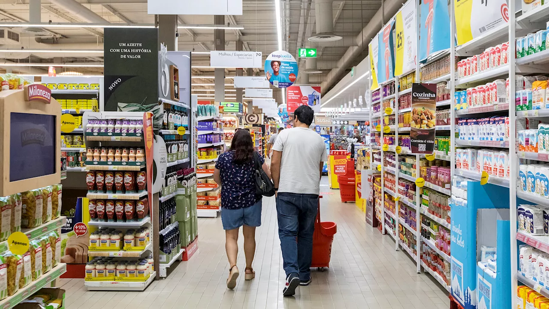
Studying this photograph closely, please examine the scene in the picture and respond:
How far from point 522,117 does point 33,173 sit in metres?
3.01

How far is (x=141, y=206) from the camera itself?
4832mm

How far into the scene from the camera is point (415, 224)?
569cm

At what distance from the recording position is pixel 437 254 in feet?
16.4

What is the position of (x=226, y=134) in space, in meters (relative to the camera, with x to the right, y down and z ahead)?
(-1.39, -0.59, 13.40)

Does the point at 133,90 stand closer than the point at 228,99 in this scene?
Yes

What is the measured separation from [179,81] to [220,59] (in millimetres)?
5720

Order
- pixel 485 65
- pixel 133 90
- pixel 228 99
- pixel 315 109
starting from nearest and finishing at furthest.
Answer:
pixel 485 65, pixel 133 90, pixel 315 109, pixel 228 99

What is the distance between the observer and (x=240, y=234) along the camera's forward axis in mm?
7566

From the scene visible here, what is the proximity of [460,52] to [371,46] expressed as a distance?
4.25 meters

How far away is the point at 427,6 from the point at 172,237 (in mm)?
3938

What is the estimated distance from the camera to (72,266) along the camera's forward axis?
212 inches

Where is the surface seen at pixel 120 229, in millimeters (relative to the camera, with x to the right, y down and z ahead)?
(-1679, 817, 5078)

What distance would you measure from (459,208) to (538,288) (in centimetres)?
101

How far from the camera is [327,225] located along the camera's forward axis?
5758mm

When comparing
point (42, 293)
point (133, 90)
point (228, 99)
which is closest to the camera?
point (42, 293)

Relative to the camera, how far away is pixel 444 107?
17.3 ft

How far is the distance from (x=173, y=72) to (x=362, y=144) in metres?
8.43

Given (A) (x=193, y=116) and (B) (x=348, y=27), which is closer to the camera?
(A) (x=193, y=116)

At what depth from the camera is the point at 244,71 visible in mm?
28672

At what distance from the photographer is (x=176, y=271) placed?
5570 mm

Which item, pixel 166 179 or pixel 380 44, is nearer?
pixel 166 179

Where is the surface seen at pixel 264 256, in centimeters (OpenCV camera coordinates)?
(-13, 135, 613)
